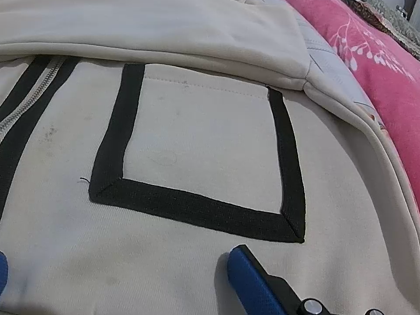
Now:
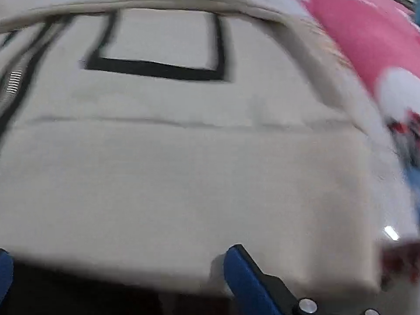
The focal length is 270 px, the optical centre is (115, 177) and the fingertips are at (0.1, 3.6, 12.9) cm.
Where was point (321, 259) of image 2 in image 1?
out of view
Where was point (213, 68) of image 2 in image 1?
[285, 211]
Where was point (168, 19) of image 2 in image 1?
[209, 90]
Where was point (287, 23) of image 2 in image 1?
[367, 131]
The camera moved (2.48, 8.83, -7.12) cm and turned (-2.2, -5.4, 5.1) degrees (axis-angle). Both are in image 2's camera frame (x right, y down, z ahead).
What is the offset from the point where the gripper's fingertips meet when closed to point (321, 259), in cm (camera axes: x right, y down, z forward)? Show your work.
Match in image 1: out of view, so can't triangulate
Estimated depth ≈ 9.9 cm
Right of the camera ≈ 10.1 cm
Down from the camera ≈ 4.0 cm
Offset = (right, down, depth) − fingertips = (10.1, 4.0, 9.9) − (0.1, 3.6, 12.9) = (10.0, 0.4, -3.0) cm
Between the fingers? no
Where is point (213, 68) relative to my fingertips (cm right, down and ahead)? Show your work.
Match in image 1: (285, 211)
Lens distortion: too large to triangulate
Estimated depth ≈ 18.6 cm
Right of the camera ≈ 7.6 cm
Down from the camera ≈ -8.4 cm
Offset = (right, down, depth) − fingertips = (7.6, -8.4, 18.6) − (0.1, 3.6, 12.9) = (7.5, -12.0, 5.7) cm
Between the fingers? no
